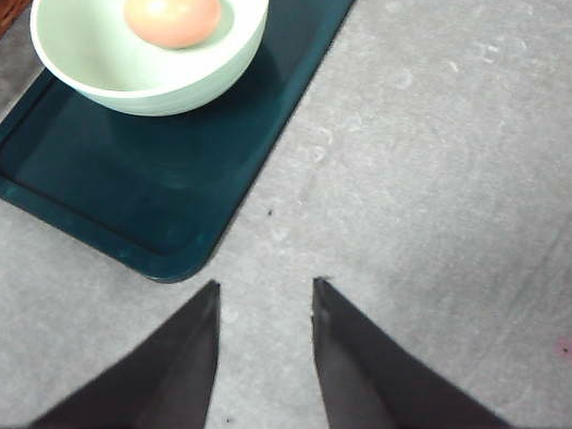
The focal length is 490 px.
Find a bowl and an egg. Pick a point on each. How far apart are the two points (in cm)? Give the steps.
Bowl: pixel (85, 43), depth ≈ 29.4 cm
Egg: pixel (172, 10), depth ≈ 28.8 cm
Gap in the image plane ≈ 5.6 cm
Depth gap = 29.4 - 28.8 = 0.6 cm
Distance = √(gap in the image plane² + depth gap²) = √(5.6² + 0.6²) = 5.6 cm
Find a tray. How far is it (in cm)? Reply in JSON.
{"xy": [150, 190], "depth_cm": 28.7}
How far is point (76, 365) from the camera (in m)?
0.255
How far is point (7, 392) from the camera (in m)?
0.254
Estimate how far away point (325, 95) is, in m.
0.305
